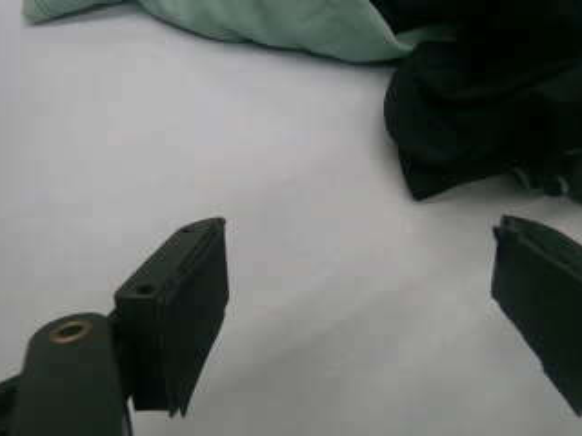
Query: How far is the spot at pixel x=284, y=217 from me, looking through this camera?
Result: 154 mm
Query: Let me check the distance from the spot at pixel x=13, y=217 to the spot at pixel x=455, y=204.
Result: 173 mm
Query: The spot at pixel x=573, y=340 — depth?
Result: 60 mm
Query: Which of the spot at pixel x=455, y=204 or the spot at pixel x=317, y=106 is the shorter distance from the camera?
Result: the spot at pixel x=455, y=204
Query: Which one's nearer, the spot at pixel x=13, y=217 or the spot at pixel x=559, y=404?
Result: the spot at pixel x=559, y=404
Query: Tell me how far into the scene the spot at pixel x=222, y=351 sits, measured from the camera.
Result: 125 mm
